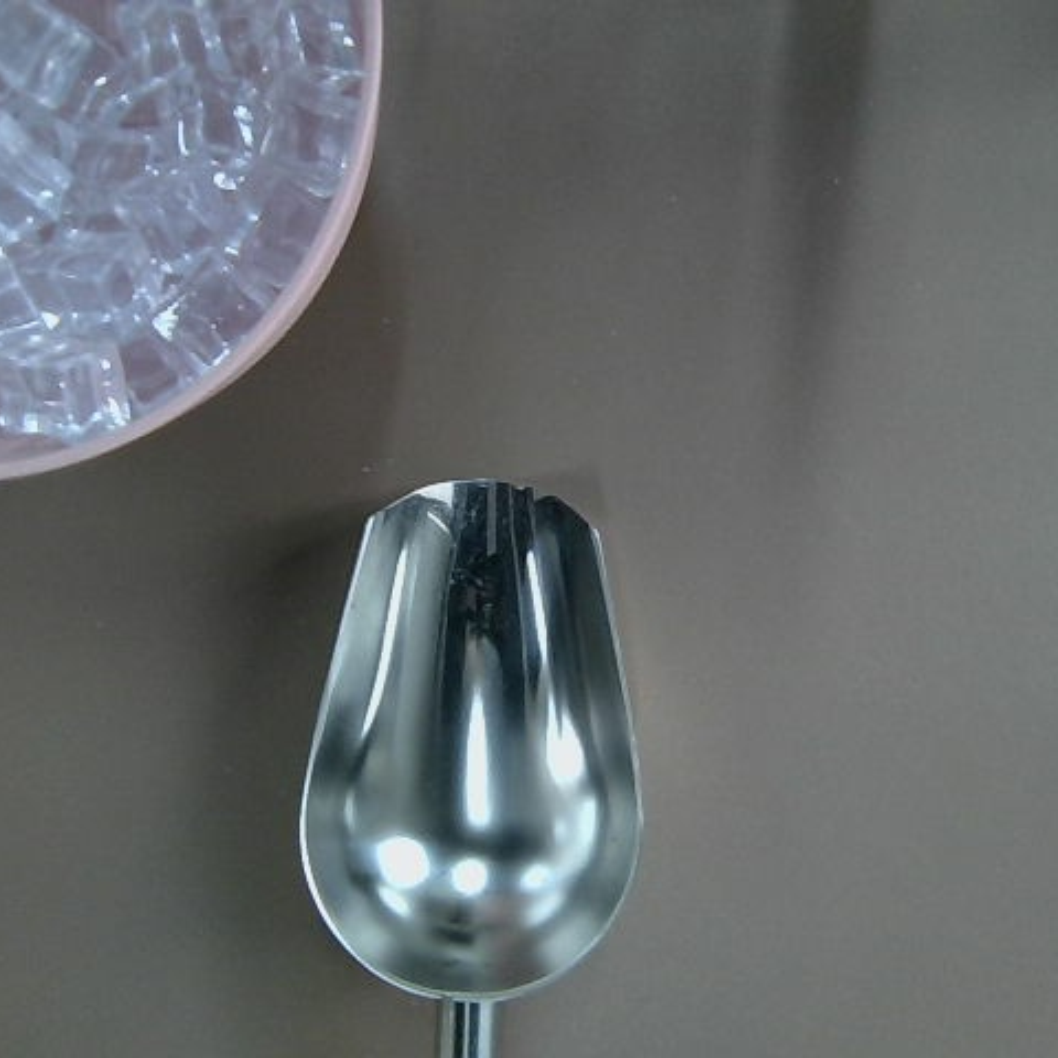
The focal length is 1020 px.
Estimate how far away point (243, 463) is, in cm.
32.4
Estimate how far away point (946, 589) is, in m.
0.325
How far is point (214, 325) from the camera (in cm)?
25.3
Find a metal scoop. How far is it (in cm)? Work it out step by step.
Position in the image: (470, 805)
Edges: (437, 997), (531, 495)
Size in the image = √((531 - 437)² + (997 - 495)²) = 511 px
Actual size ≈ 14.7 cm
Depth = focal length · actual size / size in the image = 1020 · 14.7 / 511 = 29.3 cm
